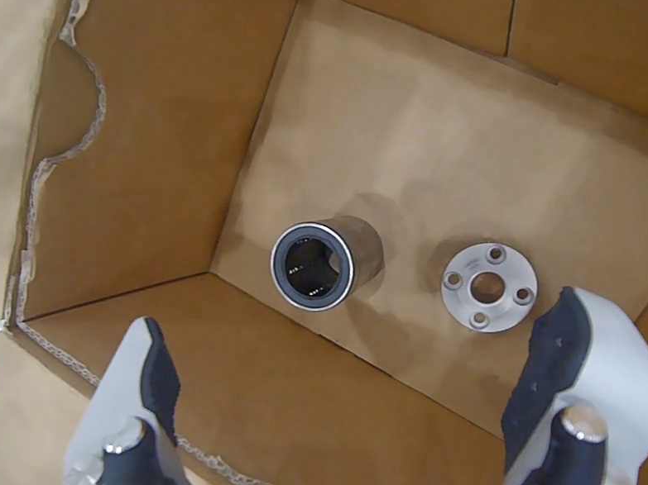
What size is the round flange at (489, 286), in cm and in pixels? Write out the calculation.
True size ~ 5.5 cm
Opposite edges: (456, 320), (521, 254)
Size in pixels = sqrt((521 - 456)**2 + (320 - 254)**2) = 93 px
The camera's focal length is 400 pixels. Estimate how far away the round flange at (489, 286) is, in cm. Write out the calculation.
Distance from the camera = focal length * true size / size in pixels = 400 * 5.5 / 93 = 23.7 cm
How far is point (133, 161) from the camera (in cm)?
21.1
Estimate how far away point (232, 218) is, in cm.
31.3
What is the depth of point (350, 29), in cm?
25.2
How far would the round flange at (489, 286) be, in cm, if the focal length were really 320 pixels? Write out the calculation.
Distance from the camera = focal length * true size / size in pixels = 320 * 5.5 / 93 = 18.9 cm
